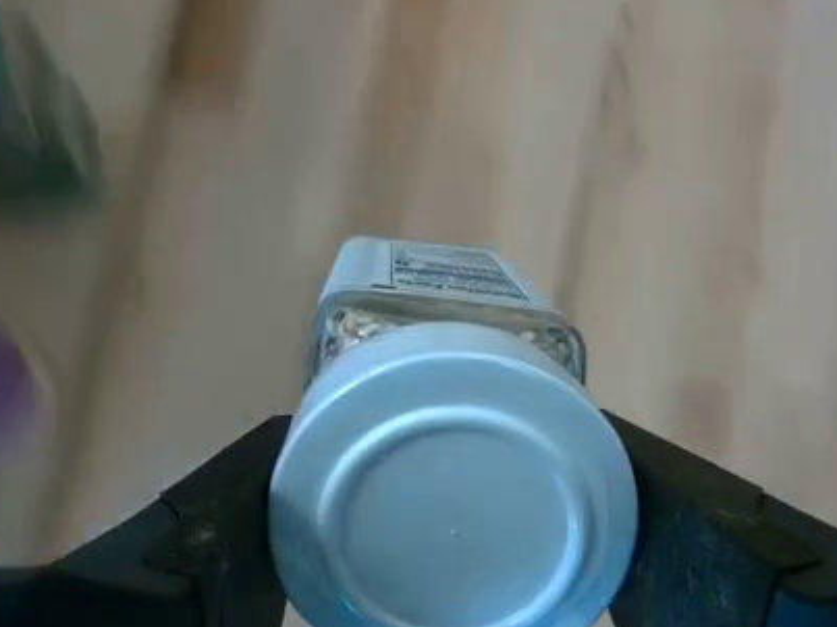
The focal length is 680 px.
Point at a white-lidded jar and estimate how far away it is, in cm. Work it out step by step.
Position in the image: (453, 482)
Endpoints: (291, 424), (637, 514)
Span in the image = √((637 − 291)² + (514 − 424)²) = 358 px
Actual span ≈ 4.2 cm
Distance from the camera = focal length × actual span / span in the image = 680 × 4.2 / 358 = 8.0 cm
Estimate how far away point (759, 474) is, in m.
0.329
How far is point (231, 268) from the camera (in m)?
0.298
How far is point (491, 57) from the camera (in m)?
0.323
